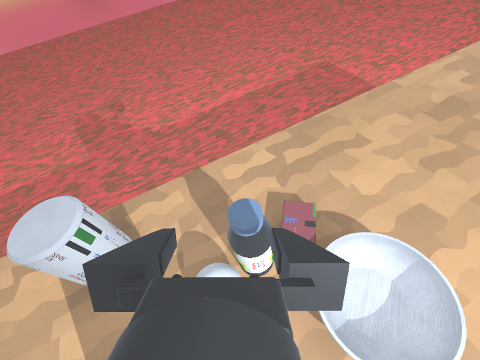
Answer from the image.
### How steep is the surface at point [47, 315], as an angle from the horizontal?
0 deg

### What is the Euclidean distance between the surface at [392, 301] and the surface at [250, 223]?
0.183 m

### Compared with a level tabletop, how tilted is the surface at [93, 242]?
90 deg

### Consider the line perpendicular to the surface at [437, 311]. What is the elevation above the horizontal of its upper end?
39 deg

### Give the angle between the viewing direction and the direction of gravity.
38 deg

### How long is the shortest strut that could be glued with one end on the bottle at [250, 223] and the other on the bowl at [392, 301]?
0.046 m

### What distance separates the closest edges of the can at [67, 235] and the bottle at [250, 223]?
0.144 m

